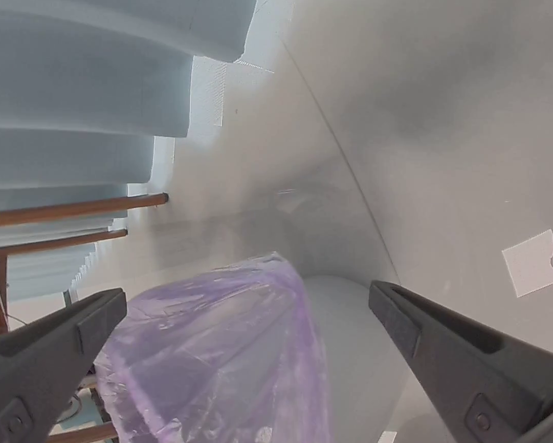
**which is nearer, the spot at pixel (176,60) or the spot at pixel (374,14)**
spot at pixel (374,14)

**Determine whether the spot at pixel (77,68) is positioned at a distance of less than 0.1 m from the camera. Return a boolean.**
false

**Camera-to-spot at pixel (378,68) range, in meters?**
0.235

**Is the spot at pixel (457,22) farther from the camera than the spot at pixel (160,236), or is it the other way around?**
spot at pixel (160,236)

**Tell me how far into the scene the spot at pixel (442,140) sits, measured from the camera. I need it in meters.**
0.213

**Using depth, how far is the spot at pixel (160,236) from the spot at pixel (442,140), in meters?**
0.599

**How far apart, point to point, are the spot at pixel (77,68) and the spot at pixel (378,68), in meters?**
0.368

